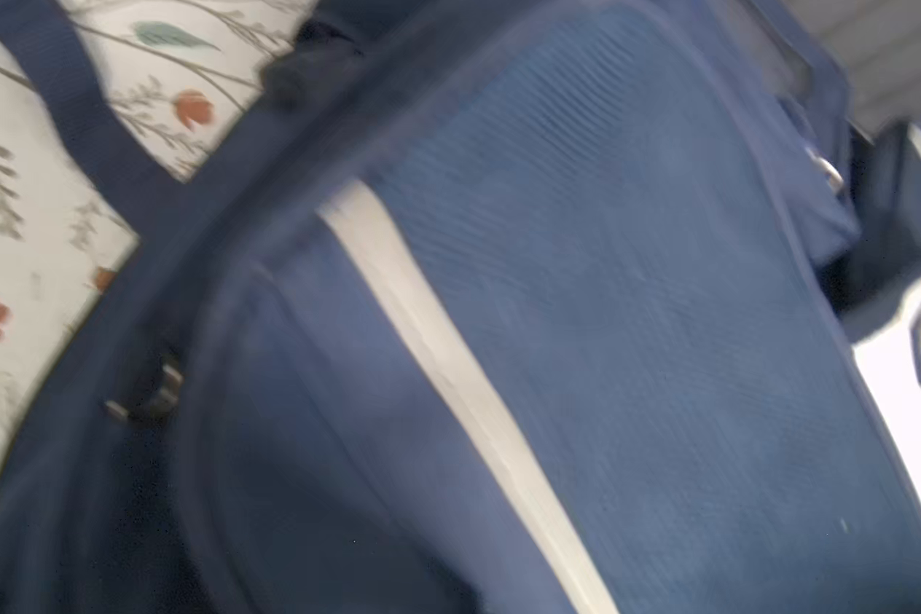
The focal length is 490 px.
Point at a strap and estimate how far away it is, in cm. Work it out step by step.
Location: (17, 8)
Endpoints: (30, 81), (82, 45)
Apparent size = sqrt((82 - 30)**2 + (81 - 45)**2) = 63 px
Physical size ~ 2.2 cm
Distance from the camera = focal length * physical size / apparent size = 490 * 2.2 / 63 = 17.1 cm
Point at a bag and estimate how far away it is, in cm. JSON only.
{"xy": [517, 457], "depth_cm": 9.6}
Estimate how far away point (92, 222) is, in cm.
17.5
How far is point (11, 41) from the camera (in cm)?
17.1
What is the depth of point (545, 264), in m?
0.10
